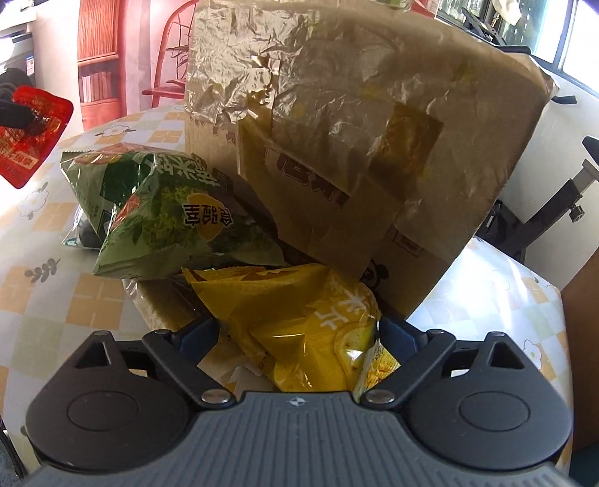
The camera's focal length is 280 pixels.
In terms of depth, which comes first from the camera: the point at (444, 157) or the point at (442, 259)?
the point at (444, 157)
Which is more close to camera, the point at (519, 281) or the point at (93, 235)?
the point at (93, 235)
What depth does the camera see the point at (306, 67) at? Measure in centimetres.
about 14.9 cm
